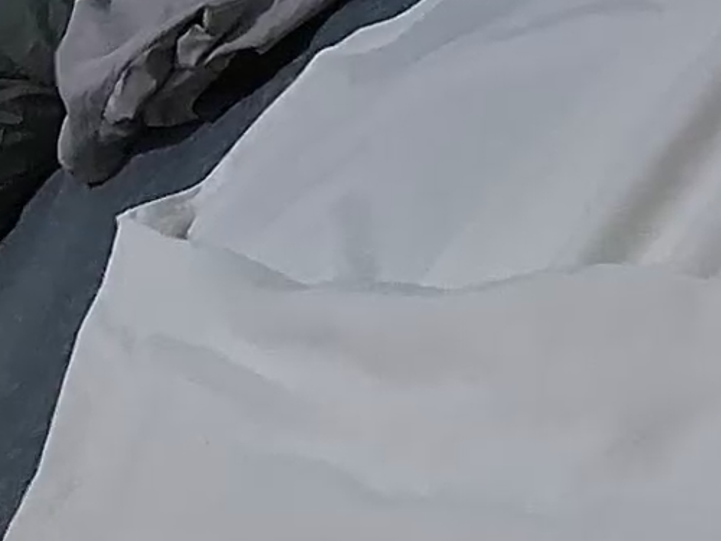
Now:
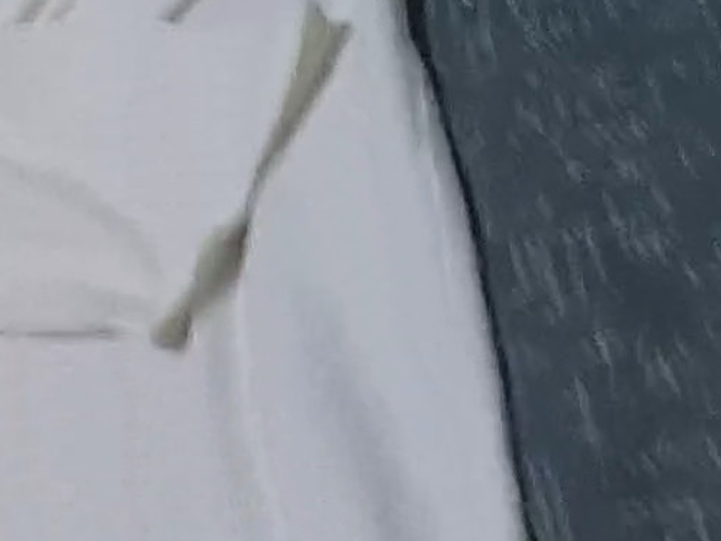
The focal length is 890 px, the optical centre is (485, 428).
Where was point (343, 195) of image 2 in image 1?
out of view
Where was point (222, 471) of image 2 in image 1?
out of view
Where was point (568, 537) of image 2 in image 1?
out of view
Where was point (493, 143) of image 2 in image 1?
out of view
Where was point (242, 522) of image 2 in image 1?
out of view
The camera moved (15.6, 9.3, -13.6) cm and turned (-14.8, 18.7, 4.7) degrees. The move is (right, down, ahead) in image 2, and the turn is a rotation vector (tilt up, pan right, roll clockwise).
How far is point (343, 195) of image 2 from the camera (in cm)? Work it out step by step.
In image 1: out of view, so can't triangulate
Estimated depth ≈ 20.2 cm
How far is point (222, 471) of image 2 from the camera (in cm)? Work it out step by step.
In image 1: out of view, so can't triangulate
Estimated depth ≈ 20.0 cm
